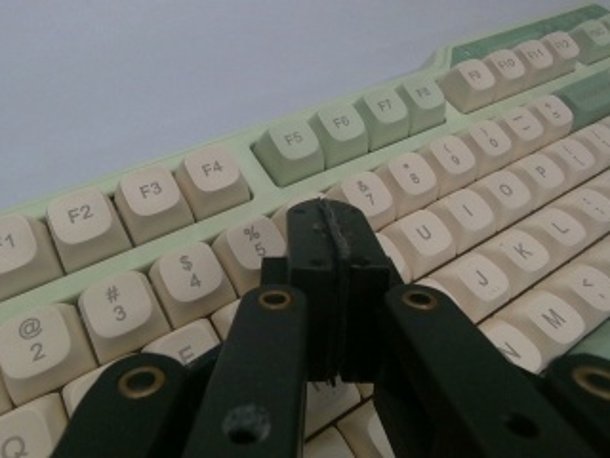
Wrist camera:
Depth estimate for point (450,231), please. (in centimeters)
about 12.9 centimeters

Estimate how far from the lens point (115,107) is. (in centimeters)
about 18.4 centimeters

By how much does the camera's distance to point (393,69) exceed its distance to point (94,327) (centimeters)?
about 14.2 centimeters

